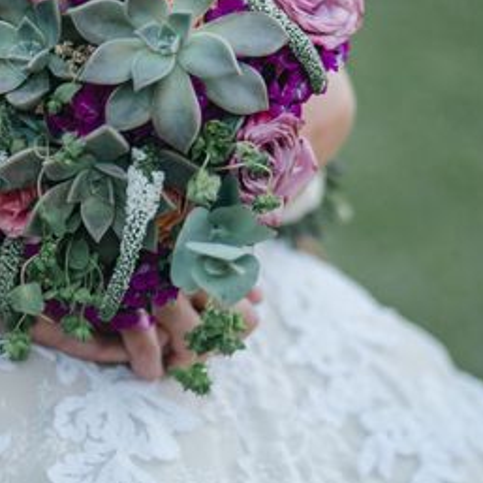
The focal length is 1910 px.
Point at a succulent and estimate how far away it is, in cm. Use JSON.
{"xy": [175, 53], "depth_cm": 88.5}
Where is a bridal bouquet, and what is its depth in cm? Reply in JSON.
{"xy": [87, 79], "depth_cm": 88.9}
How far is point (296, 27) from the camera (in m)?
0.902
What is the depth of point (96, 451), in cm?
97.2
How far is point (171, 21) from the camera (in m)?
0.882
